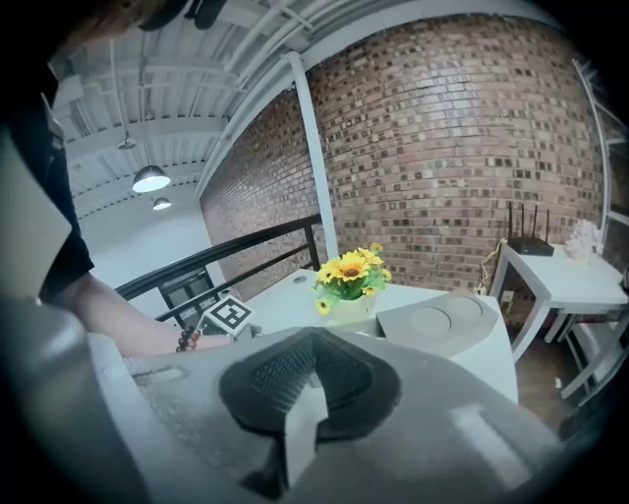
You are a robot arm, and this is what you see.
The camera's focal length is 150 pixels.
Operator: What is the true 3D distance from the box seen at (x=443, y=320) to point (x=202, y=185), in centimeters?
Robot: About 461.8cm, straight-line.
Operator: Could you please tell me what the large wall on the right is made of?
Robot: Brick
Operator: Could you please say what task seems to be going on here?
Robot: The exact task isn't clear from this photo, though someone's arm is in view beside a table.
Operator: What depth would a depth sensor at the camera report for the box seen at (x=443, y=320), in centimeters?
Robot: 21.8cm.
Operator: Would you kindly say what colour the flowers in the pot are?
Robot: Mostly yellow
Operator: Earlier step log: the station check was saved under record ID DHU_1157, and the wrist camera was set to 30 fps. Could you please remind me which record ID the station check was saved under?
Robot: DHU_1157
